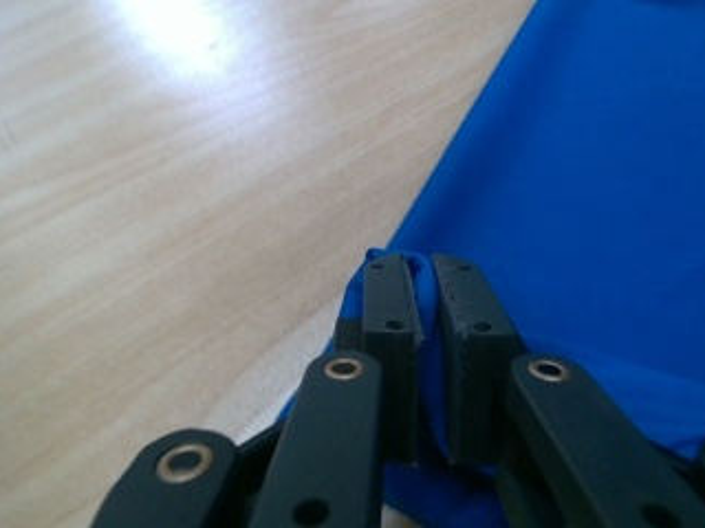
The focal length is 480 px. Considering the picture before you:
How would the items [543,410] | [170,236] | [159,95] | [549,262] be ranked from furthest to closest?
[159,95] > [170,236] > [549,262] > [543,410]

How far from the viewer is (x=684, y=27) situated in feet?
0.53

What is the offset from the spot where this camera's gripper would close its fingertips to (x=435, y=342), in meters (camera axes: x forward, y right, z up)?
(-0.025, 0.000, -0.007)

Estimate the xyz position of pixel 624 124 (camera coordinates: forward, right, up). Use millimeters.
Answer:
(138, 81, 42)

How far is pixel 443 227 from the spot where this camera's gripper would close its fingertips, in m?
0.02

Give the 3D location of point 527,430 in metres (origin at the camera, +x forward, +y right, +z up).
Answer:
(0.063, 0.023, -0.022)

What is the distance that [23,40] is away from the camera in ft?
0.70

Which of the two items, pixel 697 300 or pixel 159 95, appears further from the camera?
pixel 159 95

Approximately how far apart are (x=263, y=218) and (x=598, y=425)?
0.357ft

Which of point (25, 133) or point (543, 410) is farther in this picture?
point (25, 133)

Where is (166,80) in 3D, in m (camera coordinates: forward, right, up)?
(0.185, -0.071, 0.070)

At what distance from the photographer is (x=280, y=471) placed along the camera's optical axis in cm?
5.4

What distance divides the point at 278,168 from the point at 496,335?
0.332ft

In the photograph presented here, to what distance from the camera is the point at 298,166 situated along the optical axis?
152 millimetres

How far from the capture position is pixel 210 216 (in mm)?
147

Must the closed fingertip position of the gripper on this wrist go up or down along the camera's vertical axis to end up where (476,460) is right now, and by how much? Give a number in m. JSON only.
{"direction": "down", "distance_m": 0.024}

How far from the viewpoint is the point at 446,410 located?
0.08 metres

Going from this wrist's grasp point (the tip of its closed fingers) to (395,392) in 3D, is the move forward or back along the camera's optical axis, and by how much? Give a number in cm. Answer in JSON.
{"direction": "back", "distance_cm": 3.7}

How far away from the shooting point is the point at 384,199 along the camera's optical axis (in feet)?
0.46

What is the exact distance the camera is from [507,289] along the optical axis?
0.341 ft

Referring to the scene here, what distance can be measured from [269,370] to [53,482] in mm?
55

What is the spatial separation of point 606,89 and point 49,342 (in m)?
0.18

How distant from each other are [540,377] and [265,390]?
0.07 m

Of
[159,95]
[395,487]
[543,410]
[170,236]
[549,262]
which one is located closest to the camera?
[543,410]

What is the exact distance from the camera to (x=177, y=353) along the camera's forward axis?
0.411 feet

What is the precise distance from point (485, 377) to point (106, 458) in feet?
0.30

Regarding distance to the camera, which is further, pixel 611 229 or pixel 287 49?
pixel 287 49
